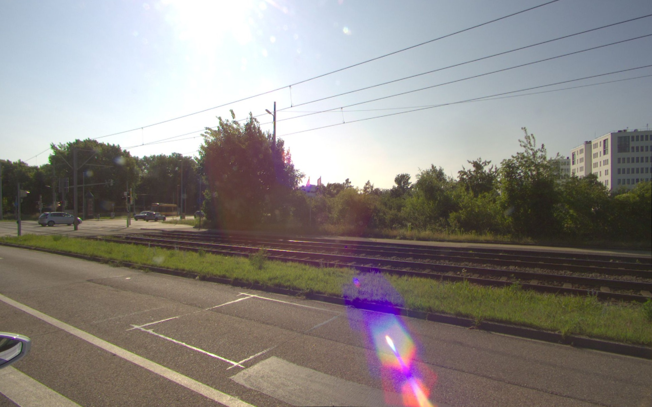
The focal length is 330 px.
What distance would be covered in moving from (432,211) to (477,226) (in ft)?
11.0

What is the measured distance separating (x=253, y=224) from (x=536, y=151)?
23.5 m

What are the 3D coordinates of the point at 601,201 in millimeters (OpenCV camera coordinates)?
(13581, -365, 16460)

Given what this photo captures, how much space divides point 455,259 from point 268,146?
2343 cm

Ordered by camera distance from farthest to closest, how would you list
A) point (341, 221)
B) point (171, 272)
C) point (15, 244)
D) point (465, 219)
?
1. point (341, 221)
2. point (465, 219)
3. point (15, 244)
4. point (171, 272)

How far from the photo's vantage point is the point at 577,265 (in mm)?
10606

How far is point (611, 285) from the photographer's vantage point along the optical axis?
24.6 ft

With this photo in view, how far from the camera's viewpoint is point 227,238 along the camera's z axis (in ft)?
69.3

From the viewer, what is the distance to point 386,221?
76.4 feet

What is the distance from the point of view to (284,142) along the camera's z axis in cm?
3180

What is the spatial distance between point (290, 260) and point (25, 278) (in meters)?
6.71

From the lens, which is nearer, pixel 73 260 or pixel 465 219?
pixel 73 260

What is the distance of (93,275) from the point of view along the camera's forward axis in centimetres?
809

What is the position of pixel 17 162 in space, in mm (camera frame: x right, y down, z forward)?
(-72470, -10624, 78222)

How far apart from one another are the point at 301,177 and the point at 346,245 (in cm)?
1530

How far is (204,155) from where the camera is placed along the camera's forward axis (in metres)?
31.7

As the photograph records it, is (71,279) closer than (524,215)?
Yes

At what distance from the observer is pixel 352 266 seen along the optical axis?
978 cm

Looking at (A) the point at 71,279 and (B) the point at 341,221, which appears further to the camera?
(B) the point at 341,221

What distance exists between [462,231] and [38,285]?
65.4 ft

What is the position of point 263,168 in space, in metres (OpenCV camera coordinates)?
(-5.61, -3.56, 29.84)

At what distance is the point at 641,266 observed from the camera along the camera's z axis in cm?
976

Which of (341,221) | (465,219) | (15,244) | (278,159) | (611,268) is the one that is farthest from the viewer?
(278,159)
